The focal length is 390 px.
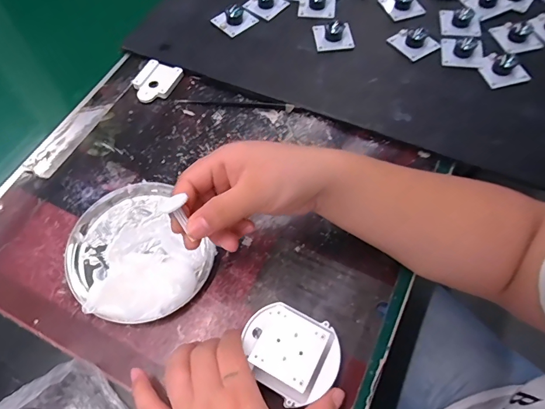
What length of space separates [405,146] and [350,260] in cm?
13.5

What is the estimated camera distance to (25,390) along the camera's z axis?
0.247 metres

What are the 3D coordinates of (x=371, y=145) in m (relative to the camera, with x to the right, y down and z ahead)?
(0.099, -0.060, 0.411)

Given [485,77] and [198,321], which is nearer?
[198,321]

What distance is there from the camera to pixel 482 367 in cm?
46.8

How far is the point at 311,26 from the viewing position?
0.487m

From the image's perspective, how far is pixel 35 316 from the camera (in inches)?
12.10

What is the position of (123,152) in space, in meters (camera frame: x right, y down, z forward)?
(-0.155, -0.054, 0.396)

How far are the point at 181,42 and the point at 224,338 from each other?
1.185 feet

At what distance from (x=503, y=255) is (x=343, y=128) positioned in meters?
0.190

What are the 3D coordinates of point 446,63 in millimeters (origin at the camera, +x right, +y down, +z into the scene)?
(190, -155, 453)

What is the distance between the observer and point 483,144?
1.264 feet

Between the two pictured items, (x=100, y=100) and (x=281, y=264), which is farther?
(x=100, y=100)

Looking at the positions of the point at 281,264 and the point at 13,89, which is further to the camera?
the point at 13,89

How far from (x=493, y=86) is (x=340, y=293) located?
0.290m

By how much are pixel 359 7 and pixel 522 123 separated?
242 mm

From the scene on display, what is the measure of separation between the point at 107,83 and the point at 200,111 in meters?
0.121

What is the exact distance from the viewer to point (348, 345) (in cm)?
31.0

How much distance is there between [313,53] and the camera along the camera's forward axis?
0.463 m

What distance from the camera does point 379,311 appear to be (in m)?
0.325

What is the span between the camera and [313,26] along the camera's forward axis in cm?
48.6

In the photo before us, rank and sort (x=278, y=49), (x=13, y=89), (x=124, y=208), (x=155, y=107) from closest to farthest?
(x=124, y=208) → (x=155, y=107) → (x=278, y=49) → (x=13, y=89)

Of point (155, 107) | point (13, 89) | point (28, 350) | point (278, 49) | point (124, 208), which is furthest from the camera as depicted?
point (13, 89)
